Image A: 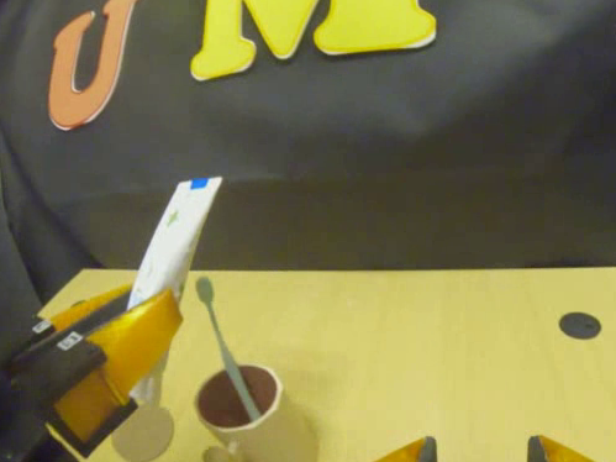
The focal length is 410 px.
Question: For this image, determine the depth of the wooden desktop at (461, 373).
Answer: 34.2cm

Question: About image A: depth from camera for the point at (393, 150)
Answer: 47.3cm

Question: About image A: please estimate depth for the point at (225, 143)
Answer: 55.9cm

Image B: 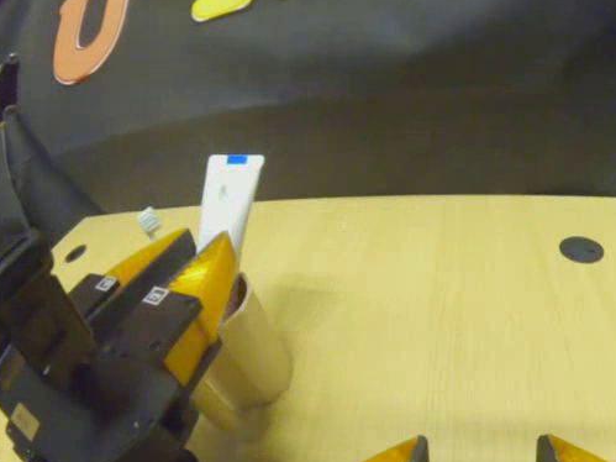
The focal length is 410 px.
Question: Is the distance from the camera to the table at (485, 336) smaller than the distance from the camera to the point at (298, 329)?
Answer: yes

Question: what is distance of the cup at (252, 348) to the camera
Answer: 28.6cm

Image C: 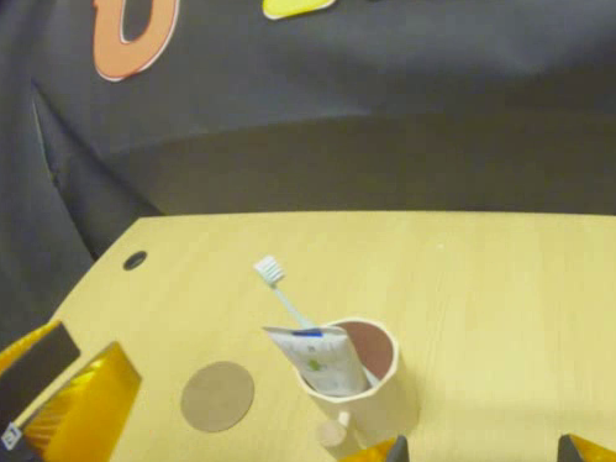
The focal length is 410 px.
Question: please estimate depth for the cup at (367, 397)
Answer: 22.4cm

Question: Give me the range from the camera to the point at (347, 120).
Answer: 51.5cm

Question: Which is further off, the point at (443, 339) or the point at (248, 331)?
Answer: the point at (248, 331)

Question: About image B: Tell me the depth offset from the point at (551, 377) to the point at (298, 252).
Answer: 25.3cm

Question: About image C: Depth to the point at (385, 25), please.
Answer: 41.9cm

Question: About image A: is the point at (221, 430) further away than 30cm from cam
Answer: no

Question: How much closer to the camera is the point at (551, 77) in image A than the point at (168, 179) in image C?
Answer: 38.5cm

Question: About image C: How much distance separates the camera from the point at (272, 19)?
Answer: 48.0cm

